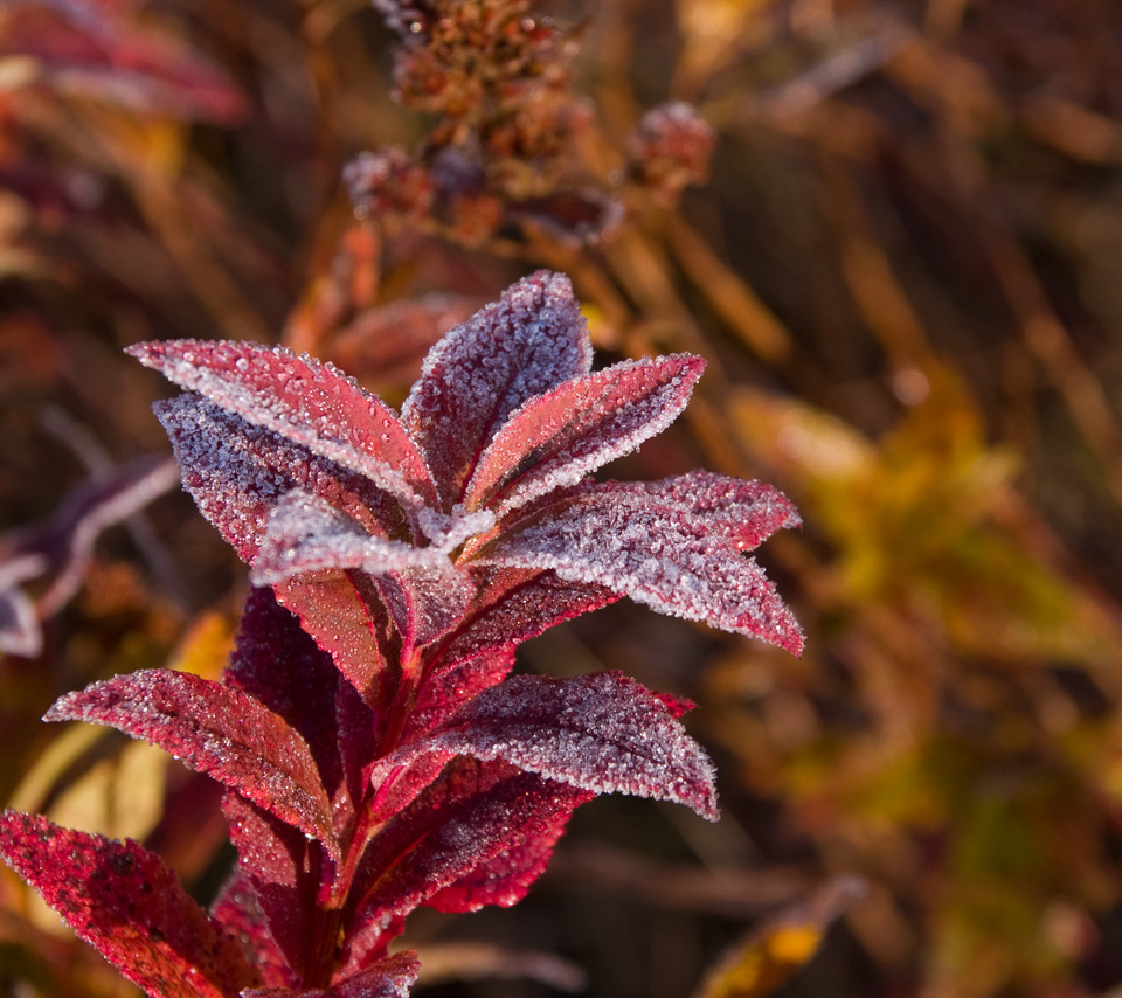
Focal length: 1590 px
**What's the camera depth reading for the maroon leaf at (574, 737)? No need to be exact.**
20 cm.

